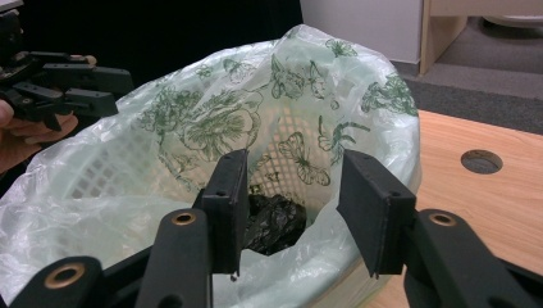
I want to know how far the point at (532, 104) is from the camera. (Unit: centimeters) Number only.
122.4
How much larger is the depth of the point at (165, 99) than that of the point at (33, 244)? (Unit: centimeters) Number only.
10.6
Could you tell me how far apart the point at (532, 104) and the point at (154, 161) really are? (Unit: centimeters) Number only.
159.6
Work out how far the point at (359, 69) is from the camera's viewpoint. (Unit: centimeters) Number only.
22.2
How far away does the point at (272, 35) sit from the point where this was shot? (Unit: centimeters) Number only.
166.1
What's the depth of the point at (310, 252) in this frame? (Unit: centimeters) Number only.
13.3
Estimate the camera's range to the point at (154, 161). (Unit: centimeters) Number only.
29.8
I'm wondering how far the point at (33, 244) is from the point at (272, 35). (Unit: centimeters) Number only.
167.1
